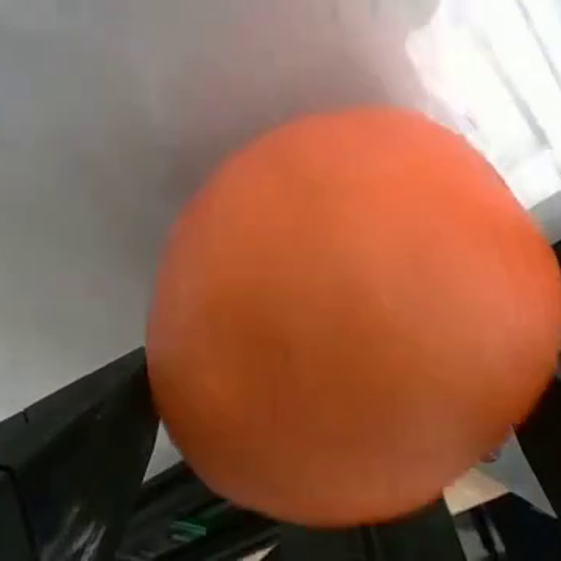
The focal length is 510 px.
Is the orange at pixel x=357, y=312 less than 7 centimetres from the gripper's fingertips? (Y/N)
Y
